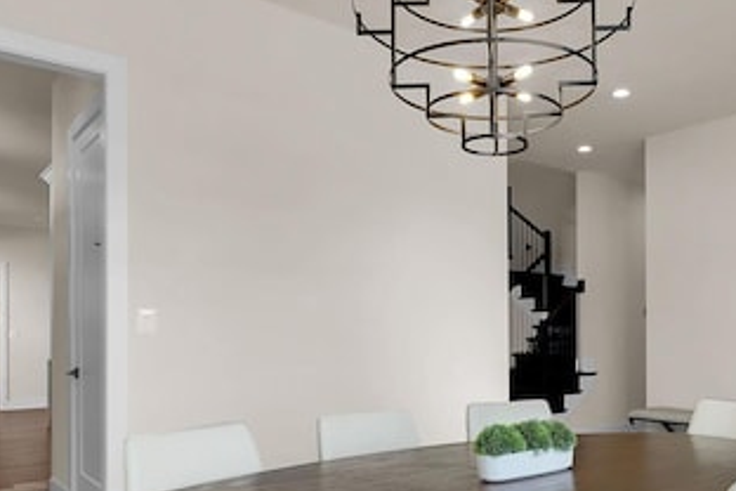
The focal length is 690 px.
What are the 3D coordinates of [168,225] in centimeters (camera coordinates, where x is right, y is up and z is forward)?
(-91, 7, 353)

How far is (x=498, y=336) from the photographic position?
4518 millimetres

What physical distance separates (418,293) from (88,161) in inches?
80.8

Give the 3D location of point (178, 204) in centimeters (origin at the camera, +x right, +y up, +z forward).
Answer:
(-87, 17, 357)

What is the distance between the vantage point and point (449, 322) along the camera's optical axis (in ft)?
14.3

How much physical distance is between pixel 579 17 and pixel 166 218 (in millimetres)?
2389

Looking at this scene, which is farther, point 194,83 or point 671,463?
point 194,83

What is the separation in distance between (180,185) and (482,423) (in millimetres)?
1865

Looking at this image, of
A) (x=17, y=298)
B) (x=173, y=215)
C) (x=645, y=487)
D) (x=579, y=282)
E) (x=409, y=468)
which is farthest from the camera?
(x=17, y=298)

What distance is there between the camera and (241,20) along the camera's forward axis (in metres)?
3.86

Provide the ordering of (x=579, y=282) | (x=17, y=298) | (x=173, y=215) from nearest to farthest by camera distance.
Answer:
(x=173, y=215) → (x=579, y=282) → (x=17, y=298)

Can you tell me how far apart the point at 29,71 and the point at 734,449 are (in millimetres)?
4976

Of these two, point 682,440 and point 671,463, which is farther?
point 682,440

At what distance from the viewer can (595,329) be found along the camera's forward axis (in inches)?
282

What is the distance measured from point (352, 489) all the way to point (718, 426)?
5.79 ft

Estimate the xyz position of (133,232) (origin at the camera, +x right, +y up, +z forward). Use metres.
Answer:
(-1.04, 0.03, 3.45)

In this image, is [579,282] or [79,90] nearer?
[79,90]

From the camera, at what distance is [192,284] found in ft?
11.7

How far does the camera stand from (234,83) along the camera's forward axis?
150 inches

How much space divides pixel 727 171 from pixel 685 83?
1.08 meters

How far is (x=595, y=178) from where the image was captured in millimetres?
7380

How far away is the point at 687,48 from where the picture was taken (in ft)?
13.6

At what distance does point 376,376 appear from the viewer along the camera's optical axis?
13.2 feet
